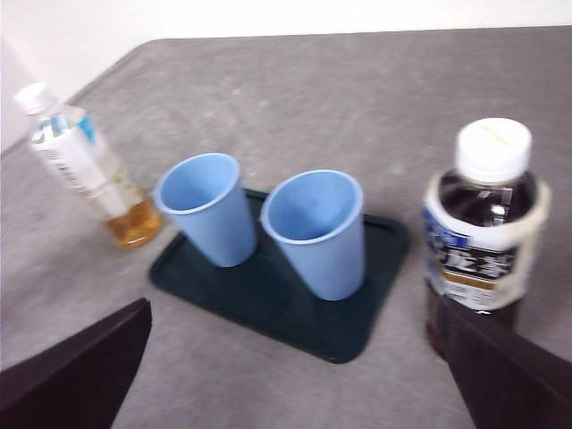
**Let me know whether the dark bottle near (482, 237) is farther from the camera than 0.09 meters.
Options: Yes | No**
Yes

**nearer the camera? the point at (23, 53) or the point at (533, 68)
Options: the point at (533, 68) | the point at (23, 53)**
the point at (533, 68)

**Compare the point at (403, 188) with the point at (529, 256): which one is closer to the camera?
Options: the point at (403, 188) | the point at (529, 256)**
the point at (529, 256)

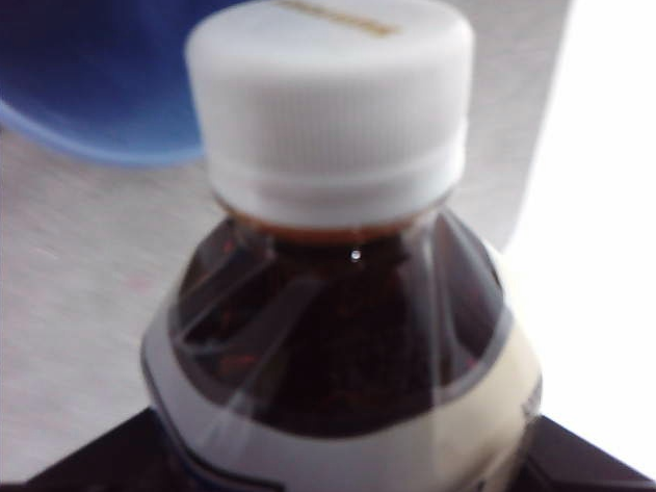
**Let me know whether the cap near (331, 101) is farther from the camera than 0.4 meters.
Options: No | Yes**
No

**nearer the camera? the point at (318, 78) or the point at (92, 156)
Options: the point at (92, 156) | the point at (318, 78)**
the point at (92, 156)

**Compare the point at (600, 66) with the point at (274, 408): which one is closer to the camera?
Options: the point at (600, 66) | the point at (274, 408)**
the point at (274, 408)

